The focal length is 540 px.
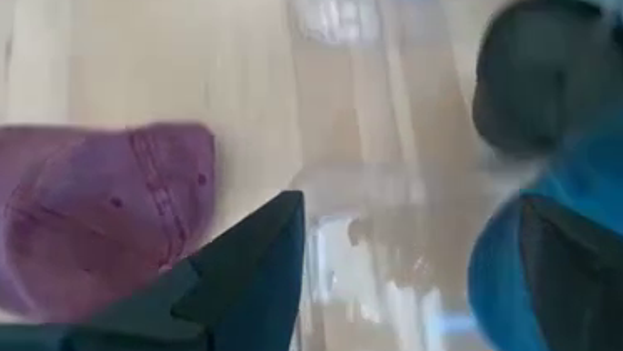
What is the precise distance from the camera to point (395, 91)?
457 millimetres

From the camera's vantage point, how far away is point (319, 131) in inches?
17.67

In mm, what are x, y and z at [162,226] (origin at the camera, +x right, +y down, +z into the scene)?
(-105, 36, 402)

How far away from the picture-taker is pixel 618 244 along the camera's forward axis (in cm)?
7.9

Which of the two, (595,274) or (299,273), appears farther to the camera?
(299,273)

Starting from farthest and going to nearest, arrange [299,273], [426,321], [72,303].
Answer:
[426,321]
[72,303]
[299,273]

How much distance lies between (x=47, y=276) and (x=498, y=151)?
33.6 cm

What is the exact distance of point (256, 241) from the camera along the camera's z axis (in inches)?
3.24

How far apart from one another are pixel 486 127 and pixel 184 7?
281mm

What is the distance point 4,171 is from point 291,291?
361mm

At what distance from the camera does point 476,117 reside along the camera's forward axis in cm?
42.9

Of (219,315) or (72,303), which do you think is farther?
(72,303)

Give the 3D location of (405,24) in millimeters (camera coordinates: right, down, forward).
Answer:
(84, -135, 473)

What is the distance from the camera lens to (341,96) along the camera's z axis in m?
0.46

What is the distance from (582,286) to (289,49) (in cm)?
41.4

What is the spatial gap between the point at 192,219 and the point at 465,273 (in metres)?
0.21

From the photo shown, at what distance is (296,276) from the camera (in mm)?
99

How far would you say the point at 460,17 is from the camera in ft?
1.55

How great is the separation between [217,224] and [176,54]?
15.3 cm

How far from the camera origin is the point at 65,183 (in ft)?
1.26

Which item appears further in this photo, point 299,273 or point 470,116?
point 470,116

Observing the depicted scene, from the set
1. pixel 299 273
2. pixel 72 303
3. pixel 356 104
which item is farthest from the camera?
pixel 356 104

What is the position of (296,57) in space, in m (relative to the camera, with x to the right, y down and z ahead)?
(-0.012, -0.102, 0.467)
